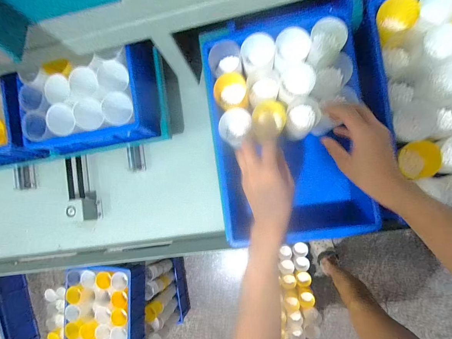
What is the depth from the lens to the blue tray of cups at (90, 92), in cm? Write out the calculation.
Edges: (20, 114), (159, 87)
Actual size parallel to the image plane ~ 32.1 cm
Size in the image = sqrt((159 - 20)**2 + (114 - 87)**2) = 142 px
Focal length ~ 220 px
Depth = focal length * actual size / size in the image = 220 * 32.1 / 142 = 49.7 cm
